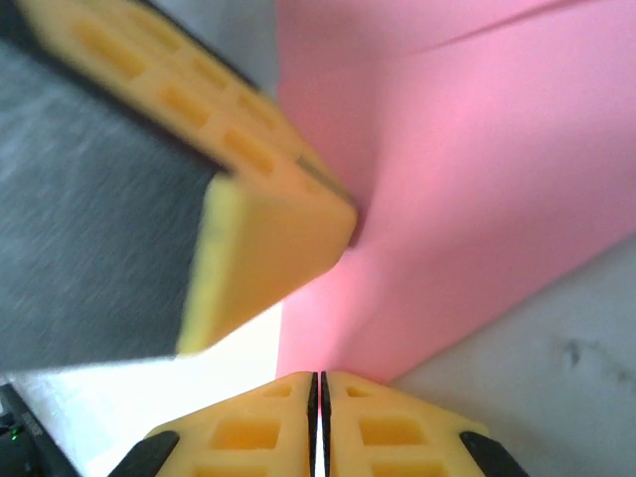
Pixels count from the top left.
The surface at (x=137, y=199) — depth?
Around 5.0 cm.
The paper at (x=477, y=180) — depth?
Around 6.9 cm.
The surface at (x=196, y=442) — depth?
Around 6.1 cm.
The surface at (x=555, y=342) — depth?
Around 6.6 cm.
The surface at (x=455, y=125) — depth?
Around 7.0 cm.
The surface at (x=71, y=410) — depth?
Around 28.4 cm.
